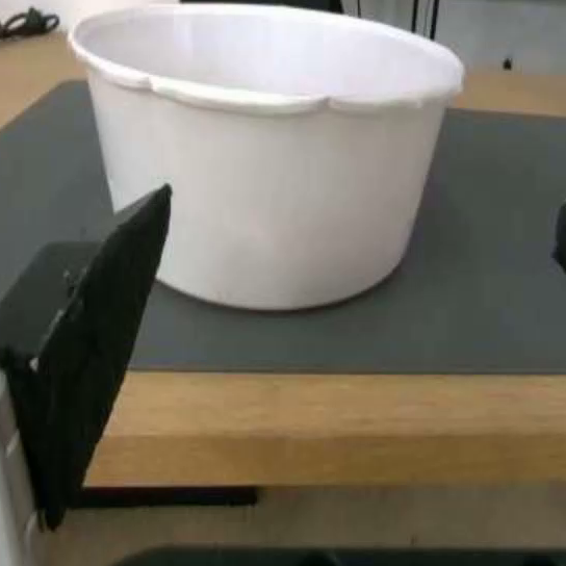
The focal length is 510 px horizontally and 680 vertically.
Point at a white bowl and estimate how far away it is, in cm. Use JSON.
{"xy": [287, 121], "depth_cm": 22.5}
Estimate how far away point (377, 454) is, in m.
0.223
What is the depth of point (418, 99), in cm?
24.3
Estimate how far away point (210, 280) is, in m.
0.267
